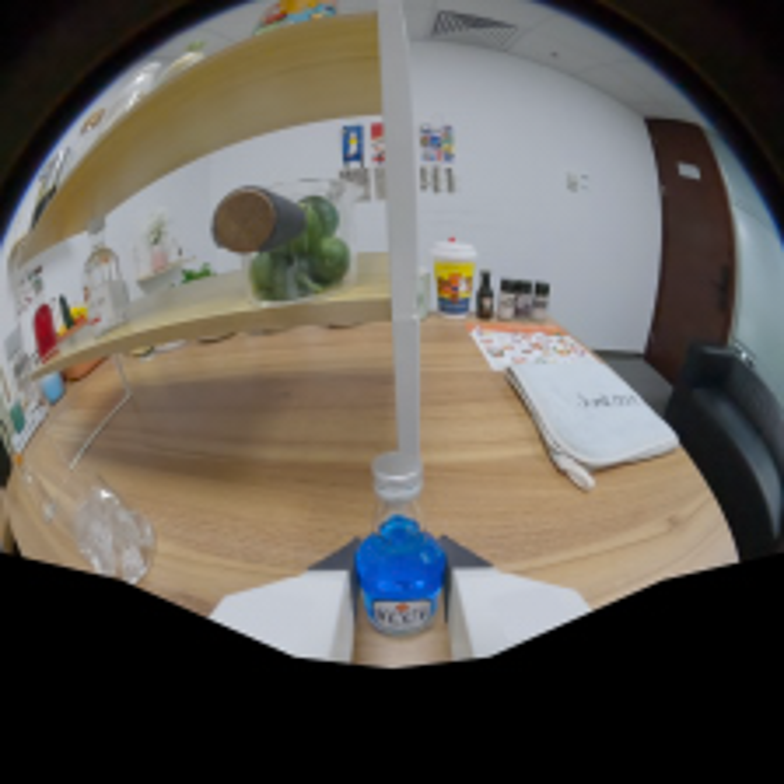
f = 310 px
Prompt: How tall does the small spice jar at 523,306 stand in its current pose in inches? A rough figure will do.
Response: 3 inches

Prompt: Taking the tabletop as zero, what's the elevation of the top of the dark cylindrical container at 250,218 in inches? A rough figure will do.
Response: 8 inches

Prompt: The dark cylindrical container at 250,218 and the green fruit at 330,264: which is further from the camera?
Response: The green fruit

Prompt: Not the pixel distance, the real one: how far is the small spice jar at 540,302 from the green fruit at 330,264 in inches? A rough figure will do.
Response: 22 inches

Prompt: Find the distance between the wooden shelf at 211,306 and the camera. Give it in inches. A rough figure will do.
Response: 6 inches

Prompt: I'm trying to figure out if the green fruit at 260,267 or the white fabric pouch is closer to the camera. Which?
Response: The green fruit

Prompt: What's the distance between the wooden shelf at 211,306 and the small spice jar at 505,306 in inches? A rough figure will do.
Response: 21 inches

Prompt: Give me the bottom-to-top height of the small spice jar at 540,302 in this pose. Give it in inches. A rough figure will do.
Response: 3 inches

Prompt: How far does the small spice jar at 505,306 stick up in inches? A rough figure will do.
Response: 3 inches

